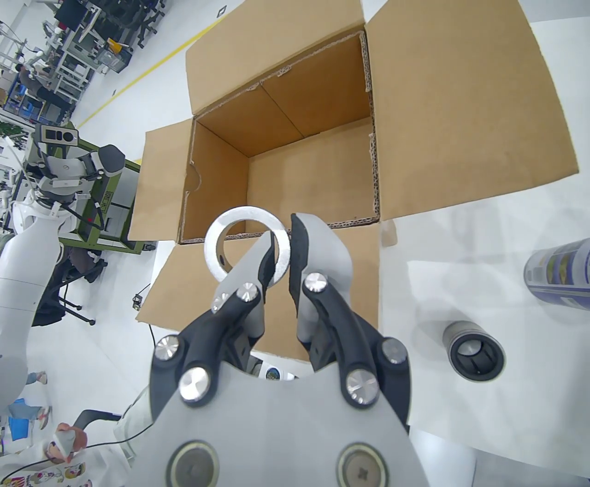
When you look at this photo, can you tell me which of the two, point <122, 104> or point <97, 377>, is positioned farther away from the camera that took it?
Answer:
Point <122, 104>.
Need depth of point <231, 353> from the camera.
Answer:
Approx. 7.3 cm.
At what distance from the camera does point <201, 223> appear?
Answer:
Approx. 38.3 cm.
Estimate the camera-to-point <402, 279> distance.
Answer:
Approx. 31.7 cm.
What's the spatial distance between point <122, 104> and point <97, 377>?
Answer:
Approx. 323.7 cm.
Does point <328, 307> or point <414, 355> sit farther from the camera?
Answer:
Point <414, 355>.
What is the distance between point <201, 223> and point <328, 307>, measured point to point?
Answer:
Approx. 34.9 cm.
